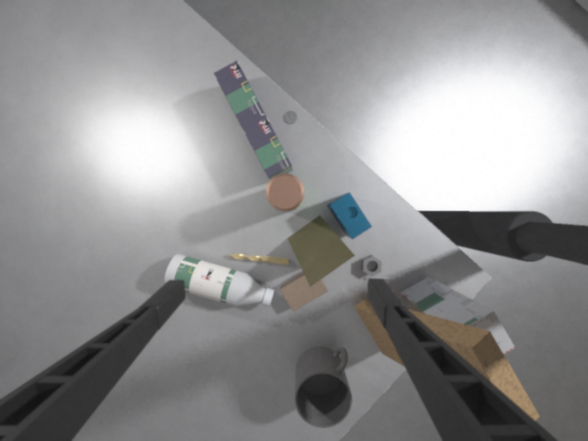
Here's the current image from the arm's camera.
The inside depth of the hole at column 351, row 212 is 0.7 cm.
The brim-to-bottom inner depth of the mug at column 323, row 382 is 7.9 cm.
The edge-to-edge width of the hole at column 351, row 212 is 1.9 cm.
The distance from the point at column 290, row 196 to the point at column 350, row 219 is 12.3 cm.
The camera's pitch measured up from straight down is 2 deg.
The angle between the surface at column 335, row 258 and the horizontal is 67 deg.
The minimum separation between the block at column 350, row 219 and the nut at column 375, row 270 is 5.1 cm.
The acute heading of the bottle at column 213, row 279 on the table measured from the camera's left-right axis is 16 deg.
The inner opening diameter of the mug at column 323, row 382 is 8.5 cm.
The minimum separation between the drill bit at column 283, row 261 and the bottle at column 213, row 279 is 2.0 cm.
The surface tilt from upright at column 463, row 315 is 0 deg.
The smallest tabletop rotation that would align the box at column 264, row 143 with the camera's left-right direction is 62 deg.
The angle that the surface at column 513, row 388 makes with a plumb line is 72 deg.
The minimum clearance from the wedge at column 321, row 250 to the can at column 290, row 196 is 3.4 cm.
